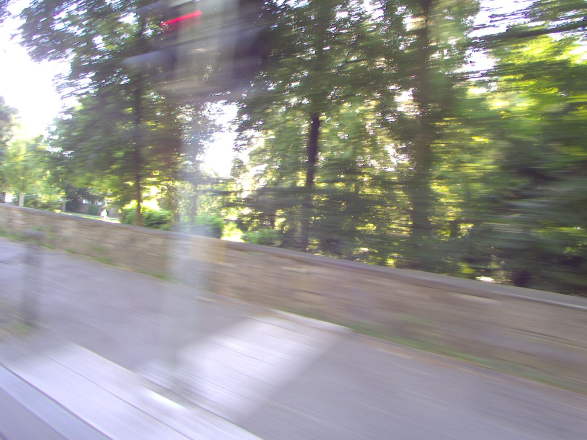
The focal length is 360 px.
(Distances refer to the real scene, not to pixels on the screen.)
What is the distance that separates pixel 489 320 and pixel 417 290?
0.77m

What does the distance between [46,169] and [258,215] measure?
8.54 metres

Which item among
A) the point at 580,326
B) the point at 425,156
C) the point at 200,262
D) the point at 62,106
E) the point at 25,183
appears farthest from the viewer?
the point at 25,183

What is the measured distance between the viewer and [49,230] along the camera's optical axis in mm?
8658

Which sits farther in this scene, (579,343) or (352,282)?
(352,282)

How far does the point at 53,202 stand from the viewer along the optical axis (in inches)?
739

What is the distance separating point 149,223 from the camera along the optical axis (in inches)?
963

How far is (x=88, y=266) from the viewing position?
7178 mm

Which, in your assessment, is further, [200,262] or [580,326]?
[580,326]

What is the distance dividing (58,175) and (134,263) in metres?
9.53

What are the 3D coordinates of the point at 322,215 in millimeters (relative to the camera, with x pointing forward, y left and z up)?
(7384, -588, 90)

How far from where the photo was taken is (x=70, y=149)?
11.8 metres

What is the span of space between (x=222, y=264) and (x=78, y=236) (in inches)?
168

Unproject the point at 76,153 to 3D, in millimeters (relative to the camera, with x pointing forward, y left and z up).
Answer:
(11728, 7136, 2098)

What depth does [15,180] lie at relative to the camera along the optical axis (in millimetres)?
15389

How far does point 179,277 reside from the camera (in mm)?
6250

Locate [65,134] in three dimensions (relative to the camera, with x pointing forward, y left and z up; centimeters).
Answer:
(1221, 776, 282)

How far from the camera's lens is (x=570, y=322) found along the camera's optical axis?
3.53 meters

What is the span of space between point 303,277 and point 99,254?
4950 mm

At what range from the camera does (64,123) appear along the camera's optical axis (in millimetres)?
11874

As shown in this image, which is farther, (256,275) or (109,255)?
(109,255)

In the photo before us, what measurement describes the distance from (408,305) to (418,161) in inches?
194

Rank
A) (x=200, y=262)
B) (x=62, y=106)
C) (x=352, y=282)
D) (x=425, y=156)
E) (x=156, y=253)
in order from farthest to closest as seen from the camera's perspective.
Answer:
(x=62, y=106) > (x=425, y=156) > (x=156, y=253) > (x=352, y=282) > (x=200, y=262)
